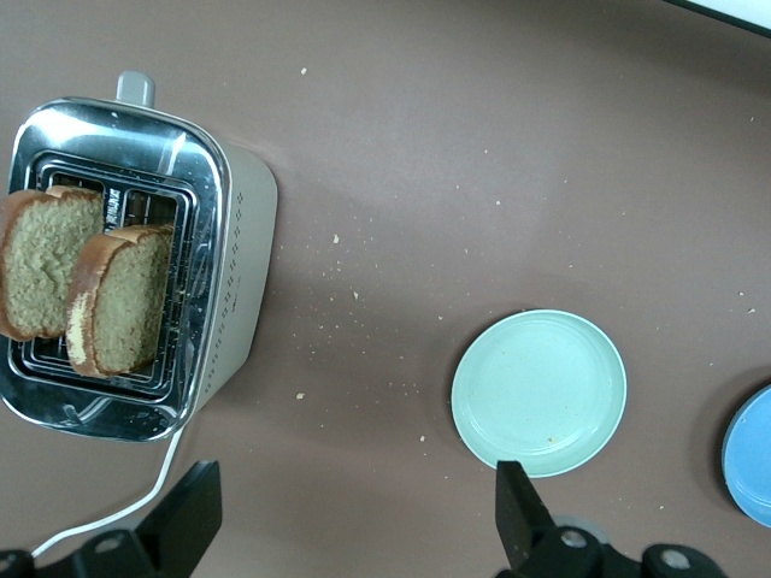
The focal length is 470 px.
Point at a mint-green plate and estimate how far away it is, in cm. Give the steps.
Pixel: (539, 385)
Edge pixels: (457, 371), (622, 412)
Size in pixels = √((622 − 457)² + (412 − 371)²) = 170 px
Actual size ≈ 19.7 cm
Distance = focal length × actual size / size in pixels = 470 × 19.7 / 170 = 54.5 cm
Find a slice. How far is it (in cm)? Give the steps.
Pixel: (46, 228)
Edge pixels: (51, 188), (51, 336)
Size in pixels = 336 − 188 = 148 px
Actual size ≈ 10.4 cm
Distance = focal length × actual size / size in pixels = 470 × 10.4 / 148 = 33.0 cm
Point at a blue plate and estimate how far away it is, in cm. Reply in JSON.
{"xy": [748, 440], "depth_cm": 55.0}
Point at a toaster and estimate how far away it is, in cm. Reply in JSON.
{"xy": [159, 169], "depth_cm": 32.1}
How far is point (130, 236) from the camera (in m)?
0.316
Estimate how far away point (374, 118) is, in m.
0.493
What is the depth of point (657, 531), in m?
0.578
